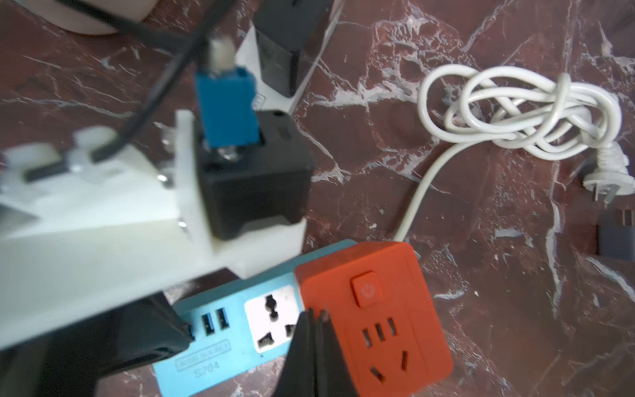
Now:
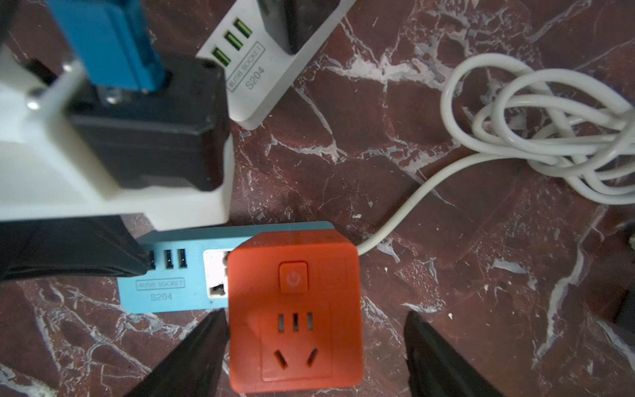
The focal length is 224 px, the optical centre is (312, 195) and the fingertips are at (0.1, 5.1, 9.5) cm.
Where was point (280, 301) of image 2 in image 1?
[360, 316]
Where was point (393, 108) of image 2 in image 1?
[378, 124]
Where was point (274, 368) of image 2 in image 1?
[374, 385]
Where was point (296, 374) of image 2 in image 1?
[395, 382]
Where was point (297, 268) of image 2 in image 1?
[368, 278]
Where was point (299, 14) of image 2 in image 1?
[300, 62]
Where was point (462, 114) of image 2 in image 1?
[433, 116]
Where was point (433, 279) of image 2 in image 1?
[453, 263]
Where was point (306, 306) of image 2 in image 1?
[385, 313]
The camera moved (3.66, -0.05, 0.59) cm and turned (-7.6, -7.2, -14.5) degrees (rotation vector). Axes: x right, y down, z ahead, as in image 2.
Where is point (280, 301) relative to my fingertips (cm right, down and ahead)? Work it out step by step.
Match in image 1: (360, 316)
Lens distortion: small
With the camera's turn undone = (360, 316) rotated by (7.6, 7.2, 14.5) degrees = (359, 294)
Disparity in x = 359 − 280 = 79 px
Pixels from centre = 359 − 312 = 47 px
Depth = (focal length × move right − pixels from centre × move ahead) / disparity = (224 × 3.66 − 47 × 0.59) / 79 = (819.84 − 27.73) / 79 = 792.11 / 79 = 10.0 cm
Right of the camera ≈ -1.4 cm
Down from the camera ≈ 4.4 cm
Offset = (right, down, depth) − fingertips = (-1.4, 4.4, 10.0) − (0.1, 5.1, 9.5) = (-1.5, -0.7, 0.5) cm
Would the fingertips close on that exact spot? maybe
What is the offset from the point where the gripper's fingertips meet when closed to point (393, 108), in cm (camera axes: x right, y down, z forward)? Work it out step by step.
Match in image 1: (378, 124)
Lens distortion: small
With the camera's turn undone = (378, 124) rotated by (7.6, 7.2, 14.5) degrees = (436, 110)
Disparity in x = 436 − 393 = 43 px
Pixels from centre = 436 − 312 = 124 px
Depth = (focal length × move right − pixels from centre × move ahead) / disparity = (224 × 3.66 − 124 × 0.59) / 43 = (819.84 − 73.16) / 43 = 746.68 / 43 = 17.4 cm
Right of the camera ≈ 6.4 cm
Down from the camera ≈ -6.3 cm
Offset = (right, down, depth) − fingertips = (6.4, -6.3, 17.4) − (0.1, 5.1, 9.5) = (6.3, -11.4, 7.9) cm
Would the fingertips close on that exact spot? no
